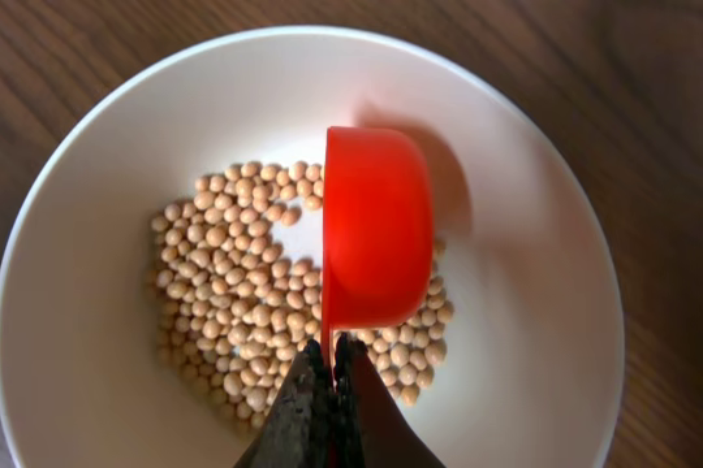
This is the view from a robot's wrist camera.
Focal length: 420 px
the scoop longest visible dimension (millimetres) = 54
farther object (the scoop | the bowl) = bowl
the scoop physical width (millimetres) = 28
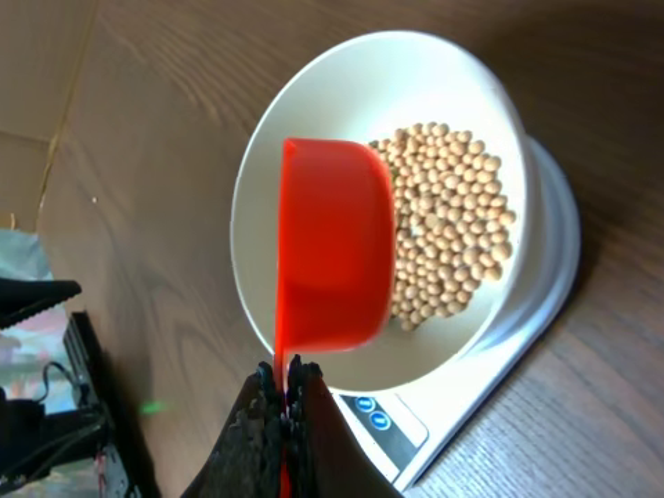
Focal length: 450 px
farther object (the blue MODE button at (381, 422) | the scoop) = blue MODE button
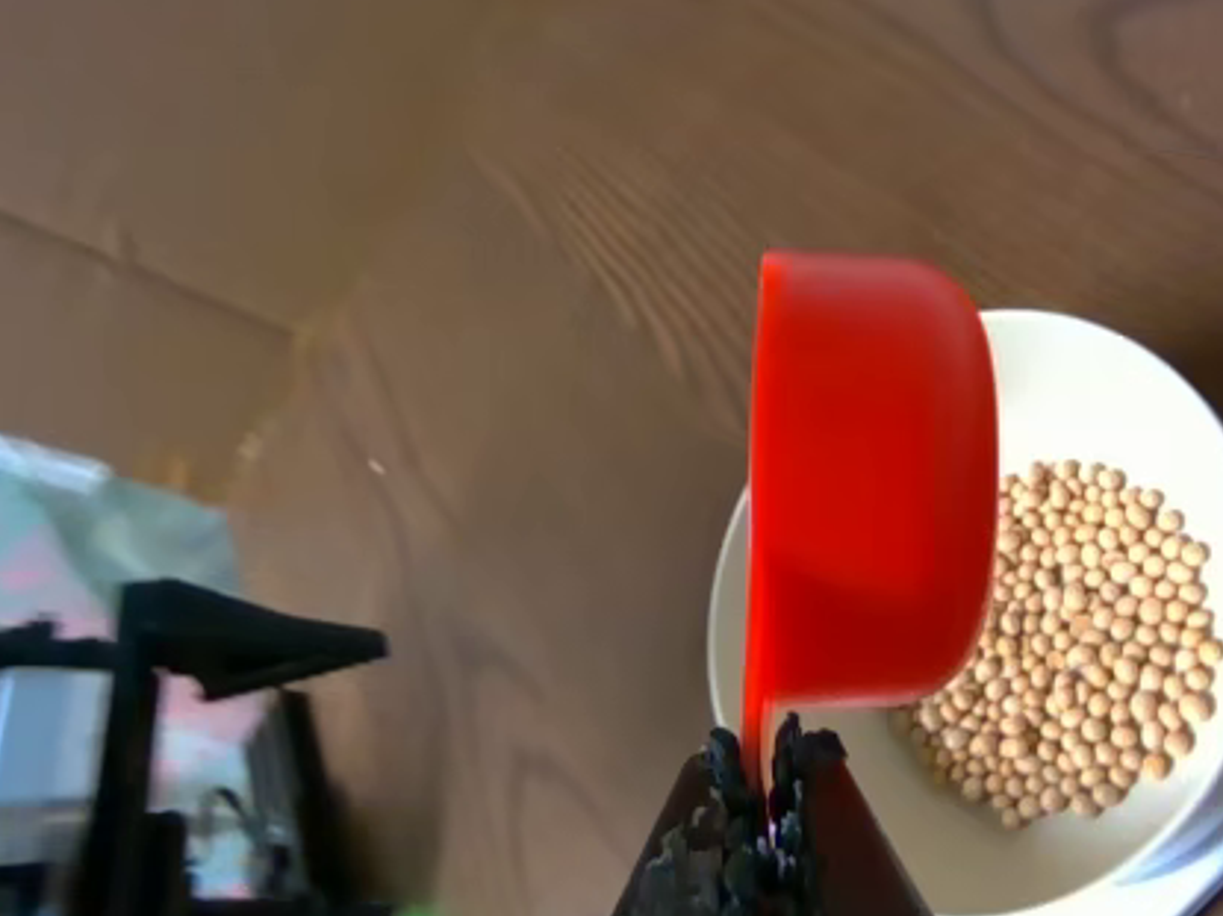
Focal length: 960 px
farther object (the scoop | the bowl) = bowl
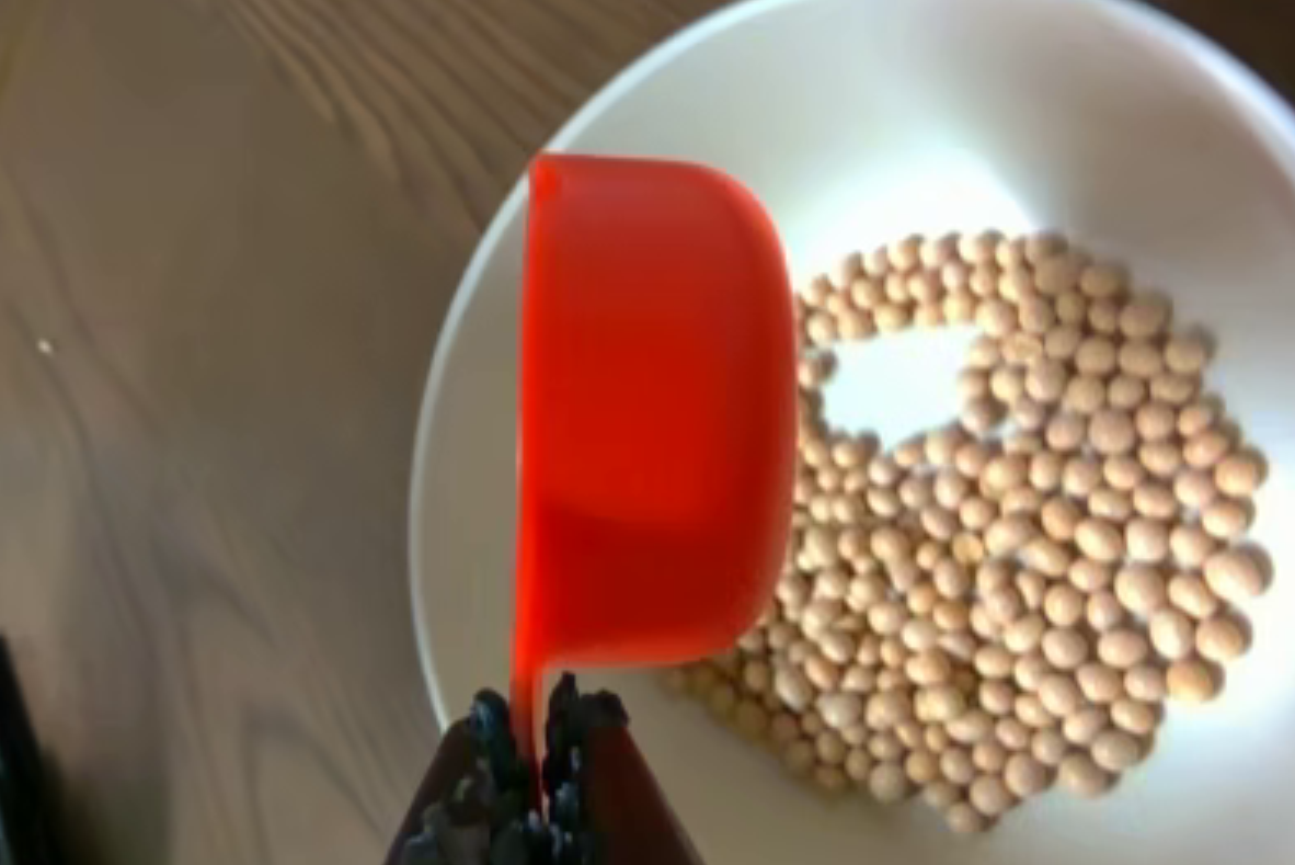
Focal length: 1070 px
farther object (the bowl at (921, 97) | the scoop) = bowl
